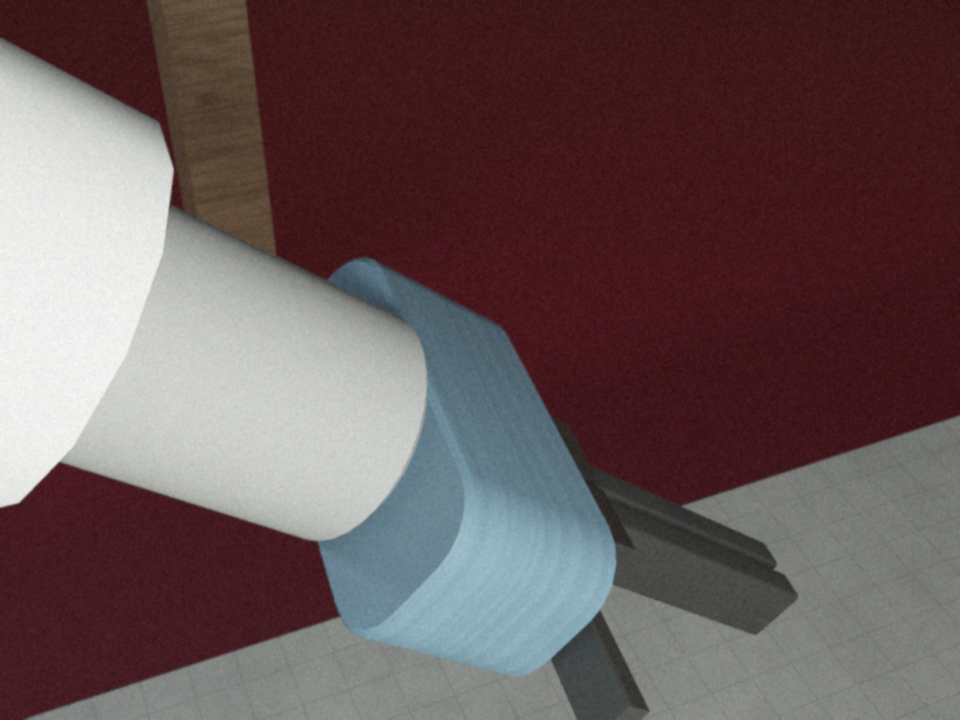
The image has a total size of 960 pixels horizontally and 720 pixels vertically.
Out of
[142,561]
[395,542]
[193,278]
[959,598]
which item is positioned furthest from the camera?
[142,561]

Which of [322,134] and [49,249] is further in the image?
[322,134]

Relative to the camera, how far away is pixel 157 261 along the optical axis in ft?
0.607

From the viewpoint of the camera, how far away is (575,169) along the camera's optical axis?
2.769 meters

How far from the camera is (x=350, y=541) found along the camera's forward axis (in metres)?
0.242

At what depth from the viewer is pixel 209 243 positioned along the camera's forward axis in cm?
21.2

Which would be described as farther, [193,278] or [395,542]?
[395,542]

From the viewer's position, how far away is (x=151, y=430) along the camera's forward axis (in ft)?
0.668

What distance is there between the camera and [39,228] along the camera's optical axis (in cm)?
17.3

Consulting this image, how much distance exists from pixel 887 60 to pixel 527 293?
4.749ft

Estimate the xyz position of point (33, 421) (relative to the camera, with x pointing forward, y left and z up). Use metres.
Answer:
(0.179, 0.067, -0.009)

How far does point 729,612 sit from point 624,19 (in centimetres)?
324.0

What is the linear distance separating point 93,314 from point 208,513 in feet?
6.007

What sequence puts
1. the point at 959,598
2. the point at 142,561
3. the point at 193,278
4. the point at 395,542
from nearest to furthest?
the point at 193,278 < the point at 395,542 < the point at 959,598 < the point at 142,561

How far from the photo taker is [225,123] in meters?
1.988

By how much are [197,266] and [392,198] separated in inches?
98.00

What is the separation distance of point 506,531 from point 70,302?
91mm

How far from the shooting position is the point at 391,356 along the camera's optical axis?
23.2 centimetres

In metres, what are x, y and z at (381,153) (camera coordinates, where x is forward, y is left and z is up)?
(2.812, 0.232, 0.487)

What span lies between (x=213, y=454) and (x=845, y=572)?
0.640 m

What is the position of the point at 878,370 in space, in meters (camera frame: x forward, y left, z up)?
(2.242, -0.750, -0.020)

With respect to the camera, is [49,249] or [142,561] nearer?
[49,249]

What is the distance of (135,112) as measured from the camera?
0.203 m
